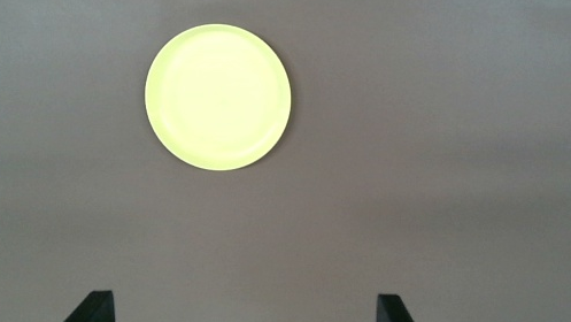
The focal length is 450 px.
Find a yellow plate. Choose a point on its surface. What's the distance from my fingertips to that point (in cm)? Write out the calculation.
Where the fingertips would meet: at (250, 305), depth ≈ 16.4 cm
Yellow plate: at (216, 90), depth ≈ 57.5 cm
Forward = object depth - fingertip depth = 57.5 - 16.4 = 41.1 cm
Right of the fingertips ≈ -7.1 cm
Down from the fingertips ≈ -12.8 cm
Total distance = sqrt(forward^2 + right^2 + down^2) = sqrt(41.1^2 + (-7.1)^2 + (-12.8)^2) = 43.6 cm
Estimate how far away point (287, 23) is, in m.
0.562
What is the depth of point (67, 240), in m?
0.625
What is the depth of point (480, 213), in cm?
60.0
